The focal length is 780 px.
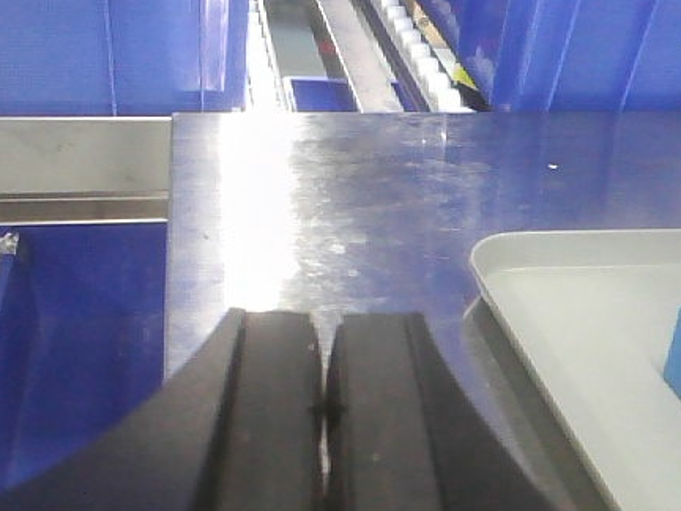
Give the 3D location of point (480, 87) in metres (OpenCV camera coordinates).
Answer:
(0.124, -0.149, 0.684)

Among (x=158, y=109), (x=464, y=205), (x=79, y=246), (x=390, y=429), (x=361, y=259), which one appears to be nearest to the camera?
(x=390, y=429)

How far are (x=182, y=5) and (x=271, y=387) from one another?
1.609ft

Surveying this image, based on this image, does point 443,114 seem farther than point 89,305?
No

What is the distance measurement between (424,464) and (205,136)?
0.475 metres

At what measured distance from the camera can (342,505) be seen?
79 millimetres

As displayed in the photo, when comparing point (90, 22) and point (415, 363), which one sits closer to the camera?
point (415, 363)

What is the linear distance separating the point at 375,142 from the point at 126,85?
0.192 metres

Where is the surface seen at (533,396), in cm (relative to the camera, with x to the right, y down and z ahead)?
(7.9, 5.7, 33.1)

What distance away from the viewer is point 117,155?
1.971ft

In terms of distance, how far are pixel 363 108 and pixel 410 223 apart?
0.194 metres

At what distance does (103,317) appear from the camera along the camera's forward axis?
1237 mm

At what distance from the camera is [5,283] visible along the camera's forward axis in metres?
1.023

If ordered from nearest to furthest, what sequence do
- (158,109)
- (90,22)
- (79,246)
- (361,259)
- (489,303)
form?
1. (489,303)
2. (361,259)
3. (90,22)
4. (158,109)
5. (79,246)

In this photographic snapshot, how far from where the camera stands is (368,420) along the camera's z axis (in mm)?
90

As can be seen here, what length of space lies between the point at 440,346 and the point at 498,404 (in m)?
0.040

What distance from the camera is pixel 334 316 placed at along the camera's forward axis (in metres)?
0.369

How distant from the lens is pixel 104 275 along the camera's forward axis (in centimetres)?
119.0

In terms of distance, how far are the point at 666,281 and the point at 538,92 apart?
265 millimetres

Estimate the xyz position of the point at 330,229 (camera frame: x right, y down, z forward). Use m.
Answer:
(-0.006, -0.015, 0.439)

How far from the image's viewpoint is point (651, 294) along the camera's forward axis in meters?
0.397

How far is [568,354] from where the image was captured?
0.350m

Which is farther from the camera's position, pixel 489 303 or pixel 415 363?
pixel 489 303
